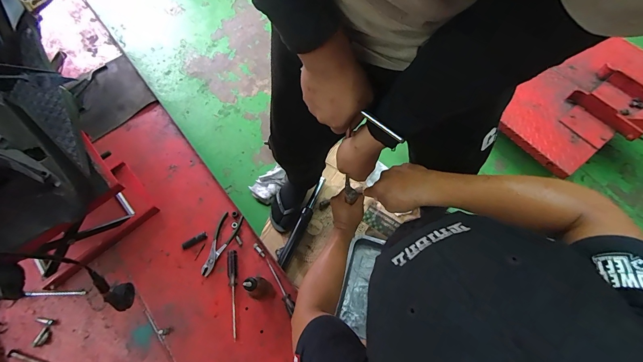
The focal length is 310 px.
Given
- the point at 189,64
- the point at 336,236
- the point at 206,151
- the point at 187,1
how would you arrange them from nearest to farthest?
1. the point at 336,236
2. the point at 206,151
3. the point at 189,64
4. the point at 187,1

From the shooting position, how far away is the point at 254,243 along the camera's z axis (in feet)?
3.083

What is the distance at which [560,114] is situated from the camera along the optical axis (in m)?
1.127

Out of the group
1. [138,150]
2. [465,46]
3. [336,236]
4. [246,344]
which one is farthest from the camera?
[138,150]

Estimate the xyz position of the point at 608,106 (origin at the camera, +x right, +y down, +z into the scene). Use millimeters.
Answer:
(1041, -269, 1118)

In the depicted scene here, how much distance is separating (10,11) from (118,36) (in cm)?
77.1

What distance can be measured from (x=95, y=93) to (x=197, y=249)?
760mm

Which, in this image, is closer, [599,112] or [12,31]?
[12,31]

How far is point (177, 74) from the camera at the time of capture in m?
1.424

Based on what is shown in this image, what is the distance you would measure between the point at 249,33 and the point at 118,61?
597mm

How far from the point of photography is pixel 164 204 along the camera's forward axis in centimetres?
99.9

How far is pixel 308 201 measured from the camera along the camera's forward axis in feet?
3.659

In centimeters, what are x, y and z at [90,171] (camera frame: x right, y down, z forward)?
(-56.9, -2.3, 75.7)

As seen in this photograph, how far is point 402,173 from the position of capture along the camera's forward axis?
1.823 feet

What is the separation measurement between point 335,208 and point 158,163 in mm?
684

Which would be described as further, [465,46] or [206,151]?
[206,151]

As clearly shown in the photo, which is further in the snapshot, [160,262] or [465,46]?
[160,262]

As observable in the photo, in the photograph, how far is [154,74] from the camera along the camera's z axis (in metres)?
1.428

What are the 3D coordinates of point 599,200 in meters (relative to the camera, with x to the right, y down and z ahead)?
(0.390, 0.027, 0.431)

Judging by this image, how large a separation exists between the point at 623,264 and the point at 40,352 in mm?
1285

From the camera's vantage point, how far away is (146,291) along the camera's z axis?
0.893 metres

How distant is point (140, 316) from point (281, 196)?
54.9cm

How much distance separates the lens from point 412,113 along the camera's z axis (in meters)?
0.572
